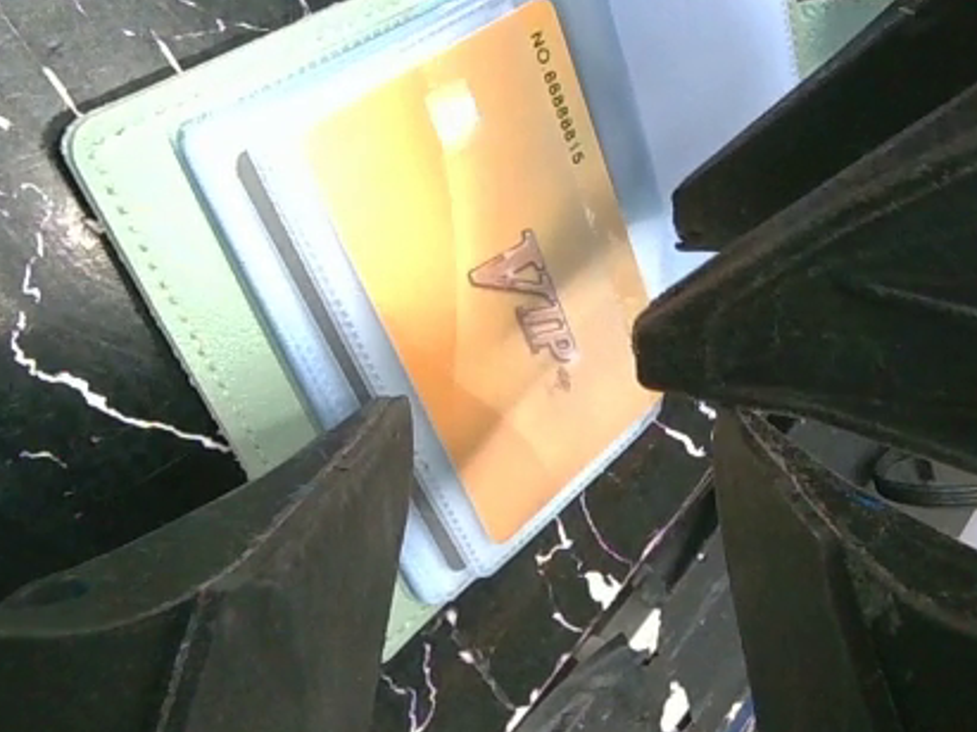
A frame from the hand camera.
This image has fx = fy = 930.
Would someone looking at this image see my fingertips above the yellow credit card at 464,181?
no
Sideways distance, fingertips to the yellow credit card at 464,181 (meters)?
0.016 meters to the left
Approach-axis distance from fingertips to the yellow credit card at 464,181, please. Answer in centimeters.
3.5 centimeters
